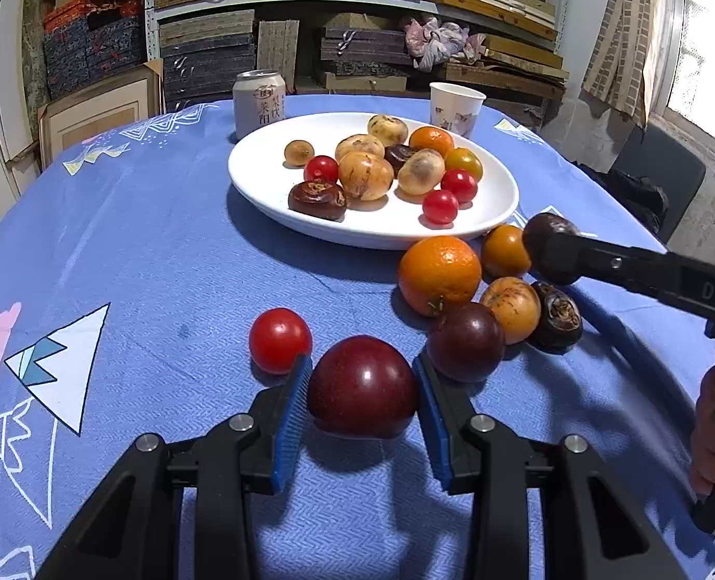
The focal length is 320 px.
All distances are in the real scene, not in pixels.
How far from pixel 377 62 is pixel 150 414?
1.395 metres

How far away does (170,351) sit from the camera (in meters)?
0.151

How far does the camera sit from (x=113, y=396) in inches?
4.97

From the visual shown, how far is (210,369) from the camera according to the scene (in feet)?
0.481

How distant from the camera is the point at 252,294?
0.183m

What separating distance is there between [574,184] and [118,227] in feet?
1.795

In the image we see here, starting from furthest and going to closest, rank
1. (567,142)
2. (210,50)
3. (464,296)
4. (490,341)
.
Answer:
(567,142)
(210,50)
(464,296)
(490,341)

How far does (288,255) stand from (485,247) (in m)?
0.133

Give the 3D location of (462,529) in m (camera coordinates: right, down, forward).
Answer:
(0.044, 0.102, 0.101)

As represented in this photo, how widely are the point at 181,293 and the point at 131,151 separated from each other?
332 mm

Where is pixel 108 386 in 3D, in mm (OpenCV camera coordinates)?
(-136, 53, 129)

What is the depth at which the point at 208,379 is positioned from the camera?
0.143 metres

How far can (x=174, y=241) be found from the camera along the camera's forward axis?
212 mm

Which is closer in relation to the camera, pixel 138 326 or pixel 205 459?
pixel 205 459

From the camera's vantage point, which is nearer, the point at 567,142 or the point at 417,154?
the point at 417,154

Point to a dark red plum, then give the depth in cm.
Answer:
(362, 386), 9.7 cm

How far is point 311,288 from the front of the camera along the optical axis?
190mm

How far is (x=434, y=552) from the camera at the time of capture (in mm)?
94
